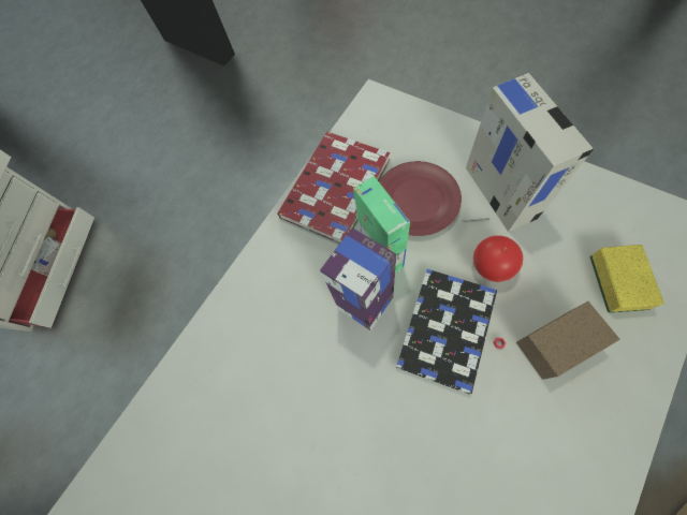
Input: Of the book at (448, 330) and the plate at (423, 195), which one is farther from the camera? Reply in plain English.
Output: The plate sits farther back.
Input: For the log: distance between the book at (448, 330) and the plate at (423, 195) (millimetres)? A rough figure will do. Reply in plain English.
Output: Looks like 265 millimeters.
Input: Along the viewing direction, how far away is pixel (478, 194) (millimetres)? A rough figure will do. Reply in plain English.
Output: Depth: 731 millimeters.
Input: What's the distance from my viewpoint to the box at (567, 341) (millimetres)? A rough figure will do. Reply in plain English.
Output: I'd estimate 560 millimeters.
Input: which of pixel (589, 32) and pixel (483, 432) does the camera see from farther away
Reply in plain English.
Output: I think pixel (589, 32).
